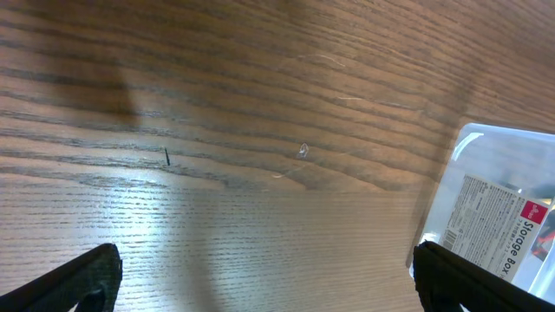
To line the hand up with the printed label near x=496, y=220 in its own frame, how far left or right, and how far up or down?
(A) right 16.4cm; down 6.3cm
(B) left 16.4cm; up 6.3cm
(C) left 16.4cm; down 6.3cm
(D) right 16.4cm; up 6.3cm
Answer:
A
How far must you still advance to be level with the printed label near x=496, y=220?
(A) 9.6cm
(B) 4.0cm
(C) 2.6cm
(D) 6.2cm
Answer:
A
